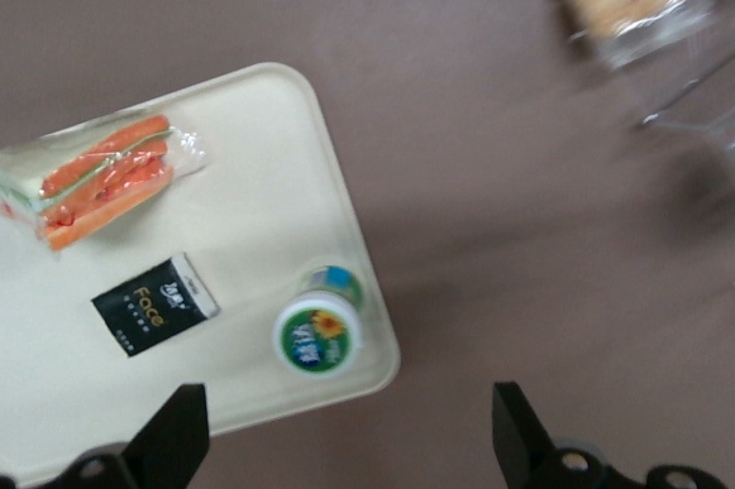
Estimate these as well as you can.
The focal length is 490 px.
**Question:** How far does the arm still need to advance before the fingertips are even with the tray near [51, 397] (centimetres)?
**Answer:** 23.9 cm

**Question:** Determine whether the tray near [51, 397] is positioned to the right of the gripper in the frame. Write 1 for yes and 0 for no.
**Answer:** 0

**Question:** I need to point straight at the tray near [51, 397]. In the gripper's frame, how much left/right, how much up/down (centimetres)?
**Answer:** left: 27.5 cm and down: 12.9 cm

